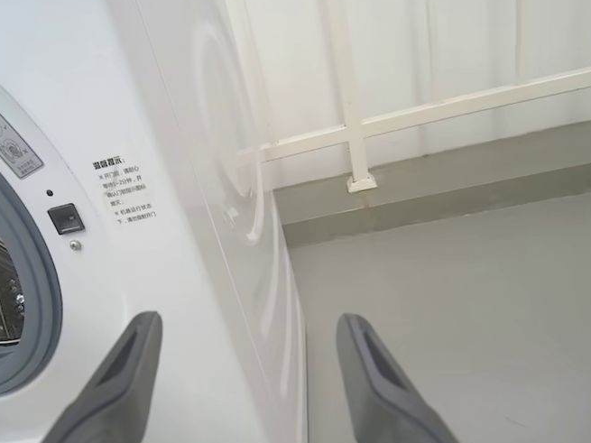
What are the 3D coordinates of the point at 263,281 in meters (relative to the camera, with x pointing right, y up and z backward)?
(-0.041, -0.073, -0.535)

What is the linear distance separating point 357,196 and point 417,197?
0.160m

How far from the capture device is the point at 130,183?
29.6 centimetres

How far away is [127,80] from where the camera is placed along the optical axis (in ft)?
0.888

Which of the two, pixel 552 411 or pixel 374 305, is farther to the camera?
pixel 374 305

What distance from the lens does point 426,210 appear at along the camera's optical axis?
1.182m

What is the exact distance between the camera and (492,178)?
46.01 inches

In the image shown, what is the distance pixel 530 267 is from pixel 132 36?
0.883m

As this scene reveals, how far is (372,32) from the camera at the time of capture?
1.221m

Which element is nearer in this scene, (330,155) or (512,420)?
(512,420)

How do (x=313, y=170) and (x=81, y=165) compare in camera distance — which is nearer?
(x=81, y=165)

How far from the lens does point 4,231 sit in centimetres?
32.8

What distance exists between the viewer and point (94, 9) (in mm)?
255

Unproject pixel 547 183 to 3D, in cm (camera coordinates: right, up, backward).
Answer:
(58.4, 8.3, -114.1)

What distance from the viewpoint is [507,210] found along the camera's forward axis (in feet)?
3.773

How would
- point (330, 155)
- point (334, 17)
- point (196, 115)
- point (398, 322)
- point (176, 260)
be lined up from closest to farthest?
point (176, 260)
point (196, 115)
point (398, 322)
point (334, 17)
point (330, 155)

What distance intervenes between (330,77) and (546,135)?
0.607 meters

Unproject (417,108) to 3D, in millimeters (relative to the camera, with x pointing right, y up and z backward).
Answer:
(308, 288, -1259)

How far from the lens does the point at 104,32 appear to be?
0.851ft

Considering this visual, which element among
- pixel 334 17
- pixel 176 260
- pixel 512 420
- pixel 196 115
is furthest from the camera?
pixel 334 17

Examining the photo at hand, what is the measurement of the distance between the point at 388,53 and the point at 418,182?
1.100ft

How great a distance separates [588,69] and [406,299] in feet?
2.476

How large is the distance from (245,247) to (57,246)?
0.190m
